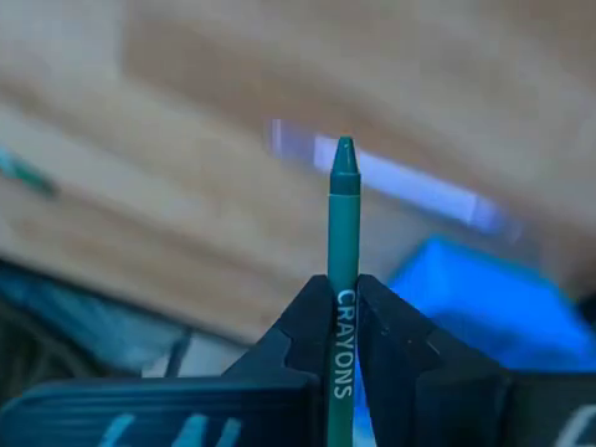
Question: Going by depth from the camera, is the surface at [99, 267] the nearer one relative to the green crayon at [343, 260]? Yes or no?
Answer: no

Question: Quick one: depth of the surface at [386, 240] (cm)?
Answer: I'd estimate 24.7 cm.

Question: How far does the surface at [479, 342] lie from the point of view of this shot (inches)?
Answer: Its depth is about 8.3 in.

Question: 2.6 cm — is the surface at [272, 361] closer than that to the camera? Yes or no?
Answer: no

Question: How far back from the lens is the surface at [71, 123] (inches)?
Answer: Its depth is about 8.4 in.

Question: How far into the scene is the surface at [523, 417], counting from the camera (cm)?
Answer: Roughly 3.5 cm.

